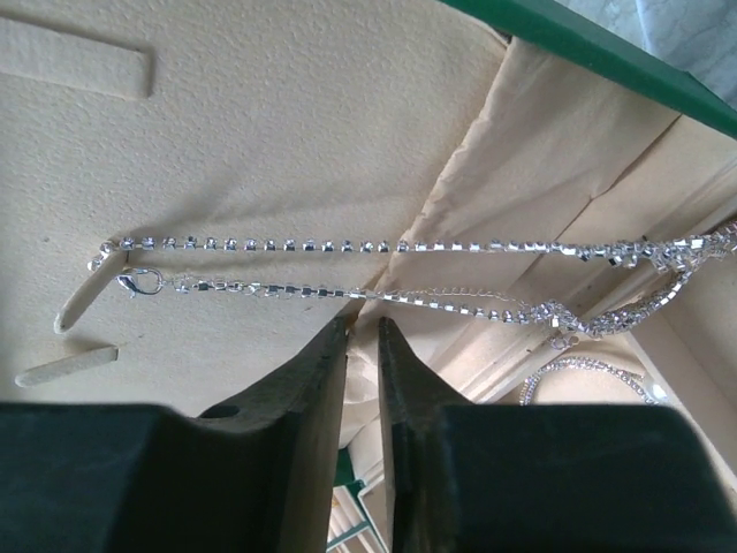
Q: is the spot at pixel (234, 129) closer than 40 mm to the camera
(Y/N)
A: N
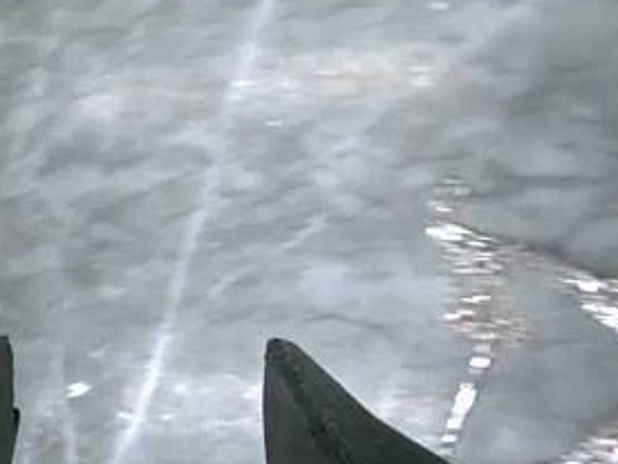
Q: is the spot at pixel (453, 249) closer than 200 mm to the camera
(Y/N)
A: N
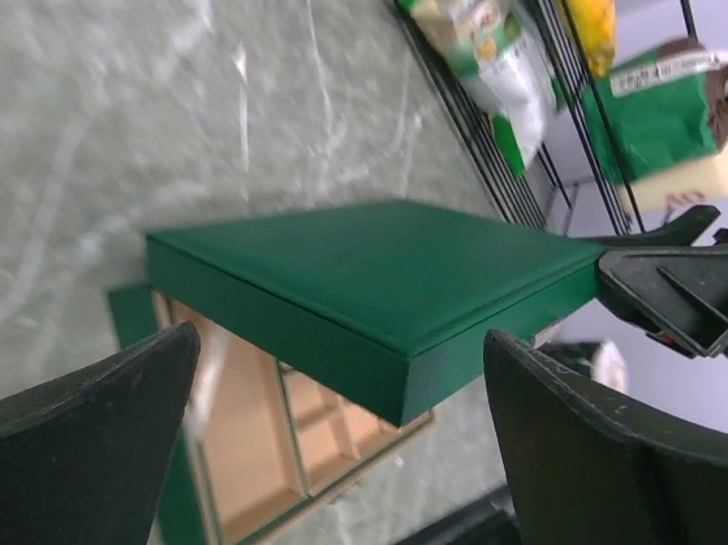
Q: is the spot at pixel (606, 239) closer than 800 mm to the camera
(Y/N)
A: Y
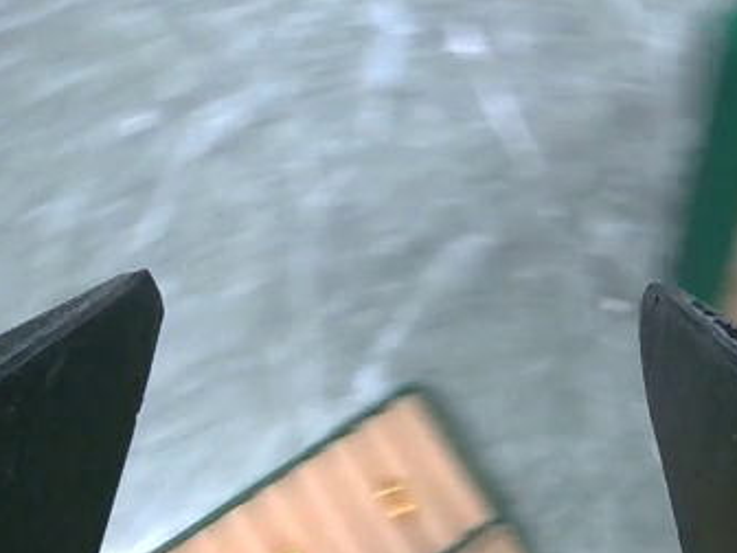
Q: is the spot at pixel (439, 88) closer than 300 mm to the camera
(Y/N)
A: N
